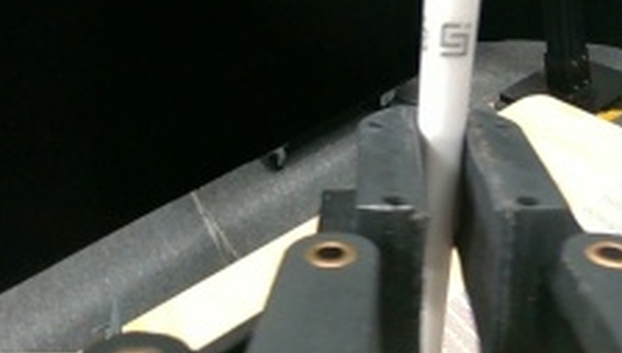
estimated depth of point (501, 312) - 0.079 meters
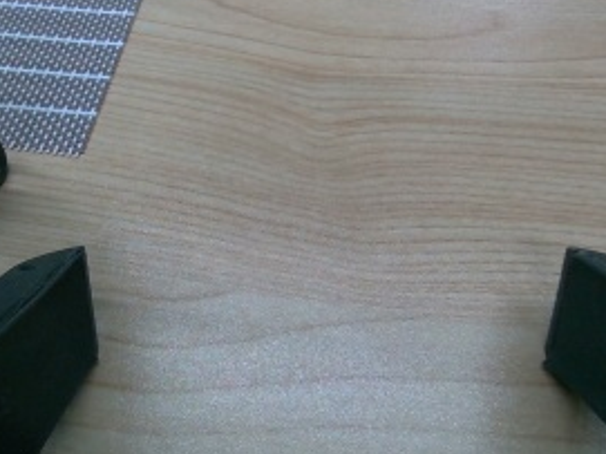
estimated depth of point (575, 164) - 0.122 meters
